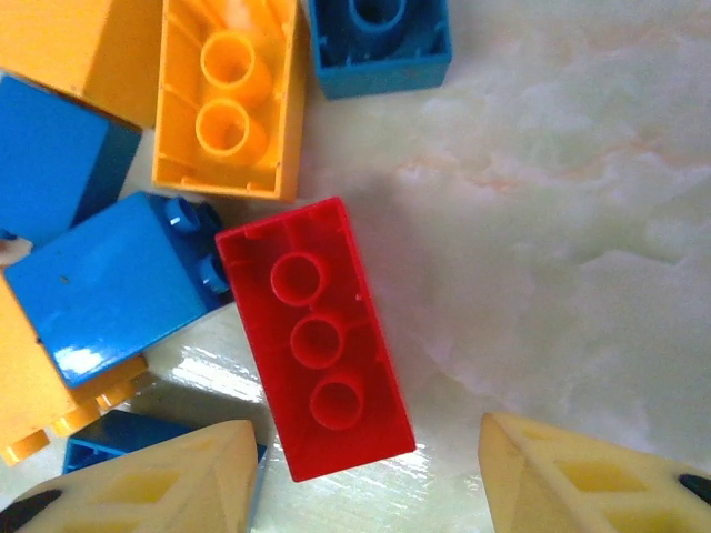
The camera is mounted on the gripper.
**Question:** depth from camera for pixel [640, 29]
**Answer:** around 0.117 meters

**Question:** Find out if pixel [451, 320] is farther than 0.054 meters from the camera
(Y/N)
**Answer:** Y

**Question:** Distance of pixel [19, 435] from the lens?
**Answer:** around 0.100 meters

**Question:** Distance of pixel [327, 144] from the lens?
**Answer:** around 0.124 meters

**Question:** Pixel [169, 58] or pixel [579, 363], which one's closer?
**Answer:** pixel [169, 58]

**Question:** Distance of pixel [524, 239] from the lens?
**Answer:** around 0.123 meters

